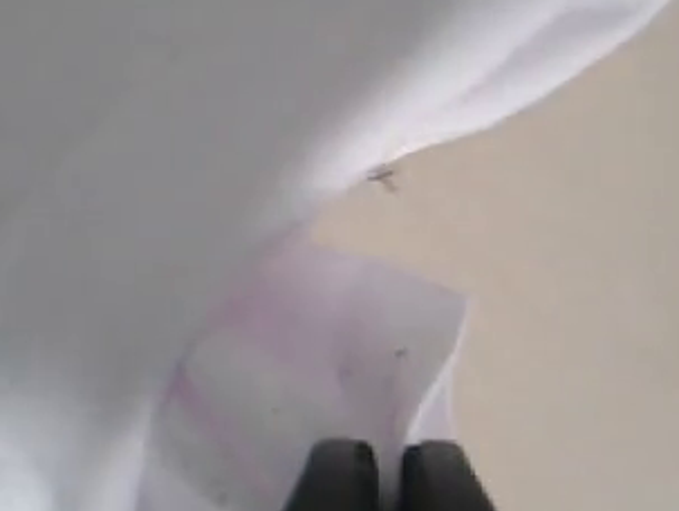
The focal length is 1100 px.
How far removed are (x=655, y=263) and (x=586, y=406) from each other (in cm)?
4.4

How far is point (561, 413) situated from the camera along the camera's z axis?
296 mm

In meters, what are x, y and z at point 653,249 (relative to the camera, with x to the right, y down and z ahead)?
(0.086, -0.002, 0.300)

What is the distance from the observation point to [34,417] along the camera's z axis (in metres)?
0.251

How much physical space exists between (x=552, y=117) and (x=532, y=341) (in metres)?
0.061

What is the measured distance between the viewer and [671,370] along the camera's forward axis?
0.300 meters

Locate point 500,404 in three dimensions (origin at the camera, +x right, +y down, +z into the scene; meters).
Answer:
(0.043, 0.040, 0.294)

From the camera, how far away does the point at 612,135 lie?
0.300 metres

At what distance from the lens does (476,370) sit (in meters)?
0.294

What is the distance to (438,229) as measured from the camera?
294 millimetres

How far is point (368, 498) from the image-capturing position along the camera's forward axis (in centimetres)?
10.2

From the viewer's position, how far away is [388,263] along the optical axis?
29.0 centimetres

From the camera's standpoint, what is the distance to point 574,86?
0.300 metres

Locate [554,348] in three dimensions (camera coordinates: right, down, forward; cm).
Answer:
(5.8, 2.5, 29.6)
